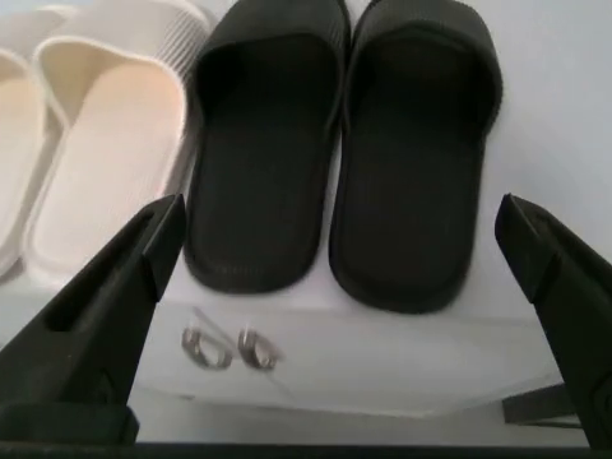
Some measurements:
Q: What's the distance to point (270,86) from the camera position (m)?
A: 0.311 m
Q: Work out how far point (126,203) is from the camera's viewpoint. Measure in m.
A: 0.306 m
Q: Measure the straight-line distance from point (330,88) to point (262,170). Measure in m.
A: 0.078 m
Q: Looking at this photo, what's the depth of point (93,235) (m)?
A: 0.299 m
